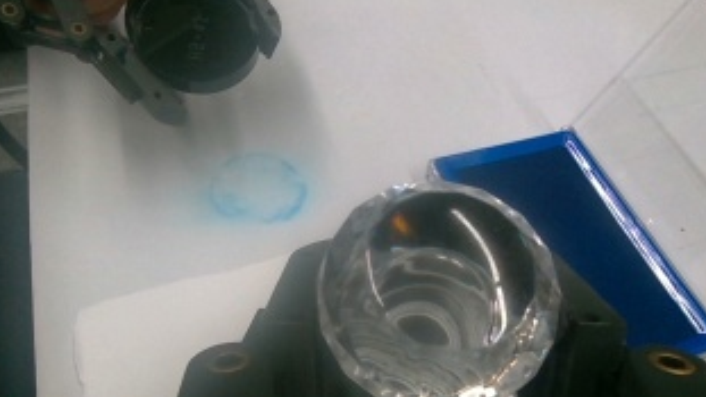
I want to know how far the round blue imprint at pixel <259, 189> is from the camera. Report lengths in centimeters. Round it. Roughly 25 centimeters.
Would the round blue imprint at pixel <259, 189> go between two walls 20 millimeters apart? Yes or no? No.
